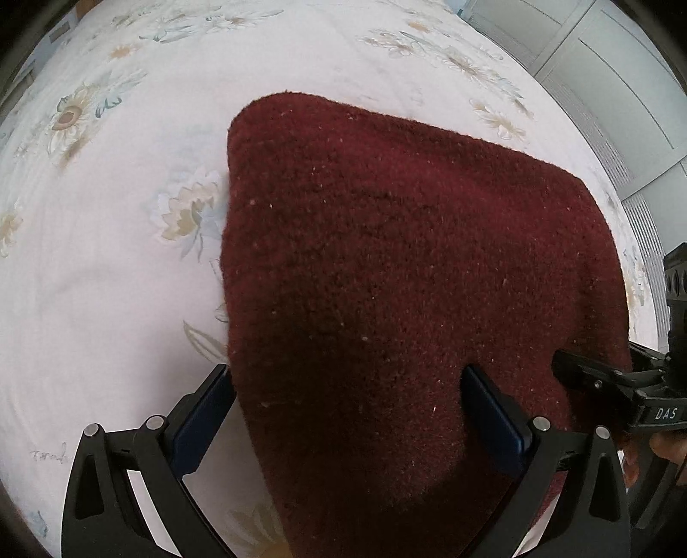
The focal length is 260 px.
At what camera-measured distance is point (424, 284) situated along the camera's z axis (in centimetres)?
10.2

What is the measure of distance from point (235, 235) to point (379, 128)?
86 mm

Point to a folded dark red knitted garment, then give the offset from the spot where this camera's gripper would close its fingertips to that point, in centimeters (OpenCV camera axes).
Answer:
(408, 274), offset (2.4, -4.0, -3.1)

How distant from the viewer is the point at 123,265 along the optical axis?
11.4cm

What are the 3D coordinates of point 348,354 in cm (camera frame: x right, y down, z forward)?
(0.1, 2.3, 9.1)

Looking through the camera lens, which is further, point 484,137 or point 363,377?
point 484,137

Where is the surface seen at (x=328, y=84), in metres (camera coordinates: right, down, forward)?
(-0.016, -0.182, 0.183)

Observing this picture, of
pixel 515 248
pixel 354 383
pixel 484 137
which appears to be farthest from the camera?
pixel 484 137

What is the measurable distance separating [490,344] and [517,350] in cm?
2.2

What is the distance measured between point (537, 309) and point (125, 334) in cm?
22.7

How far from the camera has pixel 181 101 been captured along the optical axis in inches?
5.85

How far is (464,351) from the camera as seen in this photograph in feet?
0.35

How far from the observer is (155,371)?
0.11m

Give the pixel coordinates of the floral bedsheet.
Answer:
(107, 266)

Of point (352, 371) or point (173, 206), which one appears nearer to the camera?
point (352, 371)

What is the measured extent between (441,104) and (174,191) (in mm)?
252

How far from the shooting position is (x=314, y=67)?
0.19m

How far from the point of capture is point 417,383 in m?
0.09

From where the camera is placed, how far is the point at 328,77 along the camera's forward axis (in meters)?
0.19
